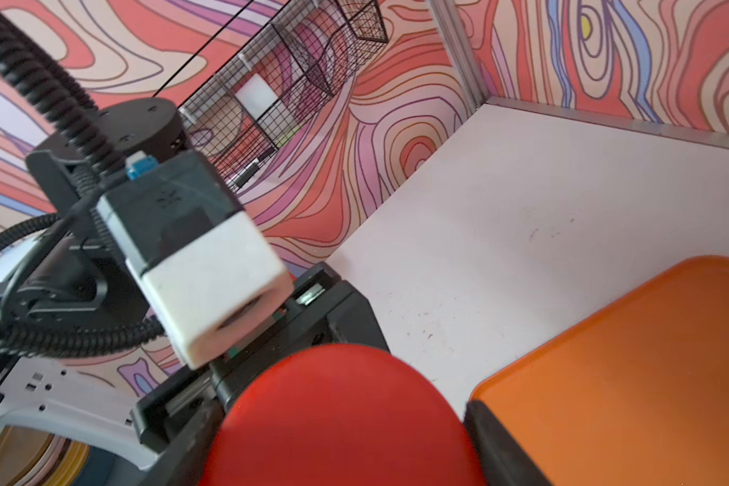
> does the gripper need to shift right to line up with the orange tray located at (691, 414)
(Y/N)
Y.
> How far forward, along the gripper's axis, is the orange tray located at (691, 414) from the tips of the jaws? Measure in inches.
5.9 in.
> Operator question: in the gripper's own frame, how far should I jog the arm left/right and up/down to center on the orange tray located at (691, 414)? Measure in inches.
Right by 11.9 in; down by 7.7 in.
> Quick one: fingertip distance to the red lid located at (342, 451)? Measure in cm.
2.2 cm.
